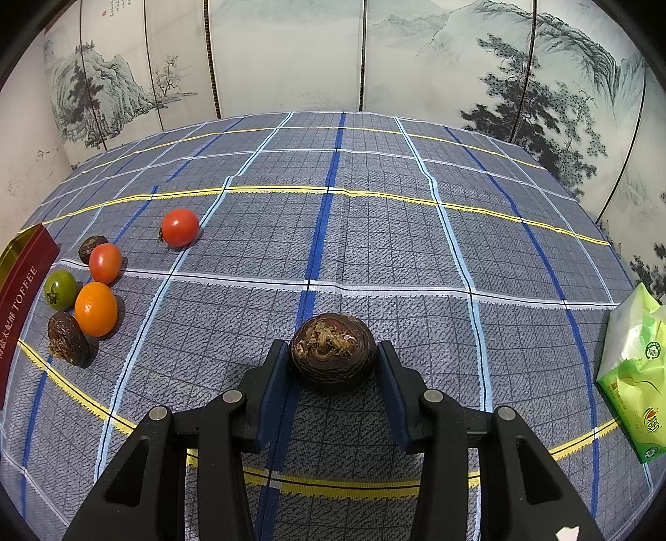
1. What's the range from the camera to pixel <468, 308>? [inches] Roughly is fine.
6 inches
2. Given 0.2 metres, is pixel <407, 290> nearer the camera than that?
yes
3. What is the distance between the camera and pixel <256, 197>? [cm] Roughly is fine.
22 centimetres
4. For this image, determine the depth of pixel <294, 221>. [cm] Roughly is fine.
19 centimetres
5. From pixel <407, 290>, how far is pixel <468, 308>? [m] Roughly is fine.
0.04 metres
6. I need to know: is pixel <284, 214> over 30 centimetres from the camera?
no
